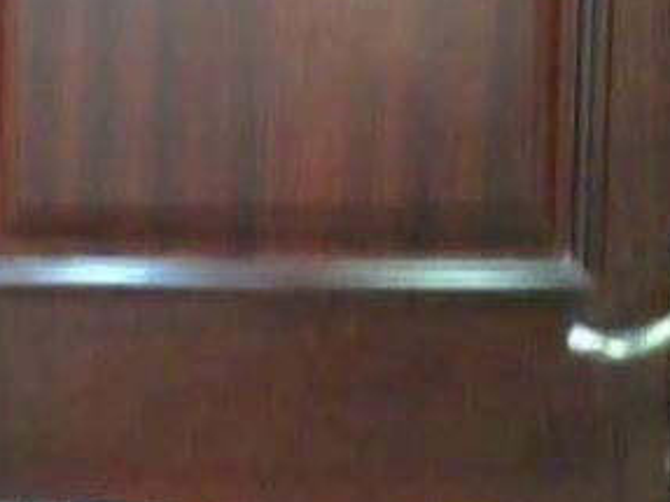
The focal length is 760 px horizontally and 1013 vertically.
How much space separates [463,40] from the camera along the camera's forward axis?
0.520 metres

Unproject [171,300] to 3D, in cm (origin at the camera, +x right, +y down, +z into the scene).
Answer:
(-11.5, 2.6, 52.0)

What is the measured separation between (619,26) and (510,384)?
187 millimetres

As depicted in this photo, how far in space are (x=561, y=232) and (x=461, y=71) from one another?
0.104 metres

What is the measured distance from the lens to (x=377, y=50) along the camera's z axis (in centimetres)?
51.9

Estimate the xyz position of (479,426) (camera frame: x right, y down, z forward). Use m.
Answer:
(0.096, 0.089, 0.530)

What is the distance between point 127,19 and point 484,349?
11.71 inches

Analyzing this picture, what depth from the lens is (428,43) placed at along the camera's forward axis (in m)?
0.520

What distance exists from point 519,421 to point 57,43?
374 millimetres

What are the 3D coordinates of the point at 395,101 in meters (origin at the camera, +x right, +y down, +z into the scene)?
(0.039, -0.075, 0.521)

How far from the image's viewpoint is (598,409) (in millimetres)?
532

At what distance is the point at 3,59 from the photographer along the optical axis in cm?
51.0

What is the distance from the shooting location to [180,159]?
51.8 cm

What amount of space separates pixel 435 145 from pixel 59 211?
263 millimetres

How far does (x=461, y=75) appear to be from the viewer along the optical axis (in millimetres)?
521

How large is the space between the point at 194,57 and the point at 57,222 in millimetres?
132

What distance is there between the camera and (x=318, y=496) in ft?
1.733

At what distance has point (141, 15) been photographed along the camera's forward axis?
0.513 metres
